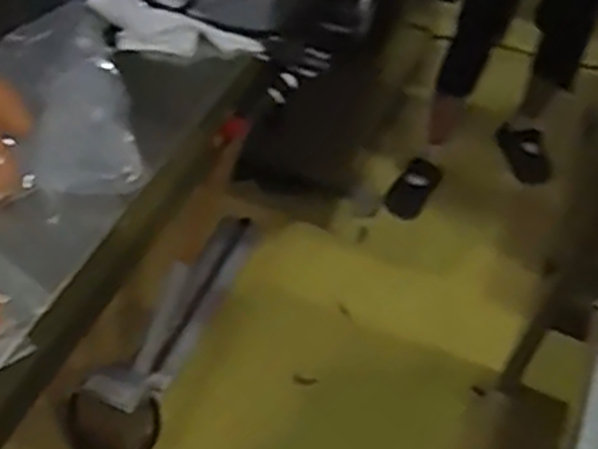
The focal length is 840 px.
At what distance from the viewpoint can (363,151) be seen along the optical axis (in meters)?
2.250

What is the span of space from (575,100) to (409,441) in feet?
4.131

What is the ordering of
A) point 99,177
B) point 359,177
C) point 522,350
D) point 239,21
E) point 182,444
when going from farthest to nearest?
point 359,177
point 522,350
point 182,444
point 239,21
point 99,177

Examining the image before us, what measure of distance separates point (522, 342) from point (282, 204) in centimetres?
69.1

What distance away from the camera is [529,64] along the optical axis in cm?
231.7

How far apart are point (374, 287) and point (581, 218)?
2.588ft

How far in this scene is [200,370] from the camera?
1.924 metres

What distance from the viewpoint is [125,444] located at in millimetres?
1571

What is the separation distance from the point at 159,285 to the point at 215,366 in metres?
0.342

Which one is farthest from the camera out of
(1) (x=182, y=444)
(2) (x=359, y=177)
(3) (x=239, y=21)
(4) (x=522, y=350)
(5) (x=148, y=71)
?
(2) (x=359, y=177)

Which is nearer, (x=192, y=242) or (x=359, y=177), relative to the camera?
(x=192, y=242)

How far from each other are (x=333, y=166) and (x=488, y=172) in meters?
0.526

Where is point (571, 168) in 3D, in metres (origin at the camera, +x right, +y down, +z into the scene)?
(0.807, -0.165, 2.672)

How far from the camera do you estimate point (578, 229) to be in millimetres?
2679

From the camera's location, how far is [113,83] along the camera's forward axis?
88.6 centimetres

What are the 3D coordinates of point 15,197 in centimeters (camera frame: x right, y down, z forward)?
(-27.9, -2.7, 80.4)

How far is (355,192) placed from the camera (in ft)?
7.517

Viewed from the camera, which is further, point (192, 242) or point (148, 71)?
point (192, 242)

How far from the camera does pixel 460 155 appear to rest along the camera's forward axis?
7.942ft

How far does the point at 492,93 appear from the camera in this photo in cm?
232.8

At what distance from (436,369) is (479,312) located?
2.521 ft

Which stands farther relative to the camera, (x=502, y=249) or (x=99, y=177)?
(x=502, y=249)

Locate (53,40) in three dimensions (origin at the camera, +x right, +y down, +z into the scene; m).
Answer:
(-0.287, -0.216, 0.969)
